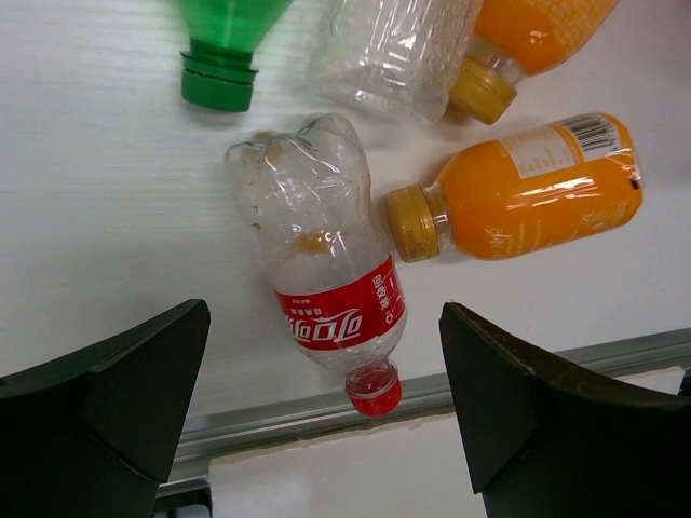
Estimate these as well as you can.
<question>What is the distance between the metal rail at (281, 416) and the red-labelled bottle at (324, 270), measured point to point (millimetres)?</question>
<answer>129 mm</answer>
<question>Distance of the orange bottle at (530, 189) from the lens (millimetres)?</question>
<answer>196 mm</answer>
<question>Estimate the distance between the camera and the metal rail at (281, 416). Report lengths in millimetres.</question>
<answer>264 mm</answer>
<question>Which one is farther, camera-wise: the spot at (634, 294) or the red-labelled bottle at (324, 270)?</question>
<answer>The spot at (634, 294)</answer>
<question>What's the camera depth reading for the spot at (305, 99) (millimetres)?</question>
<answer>208 mm</answer>
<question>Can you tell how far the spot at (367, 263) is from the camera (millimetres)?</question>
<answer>185 mm</answer>
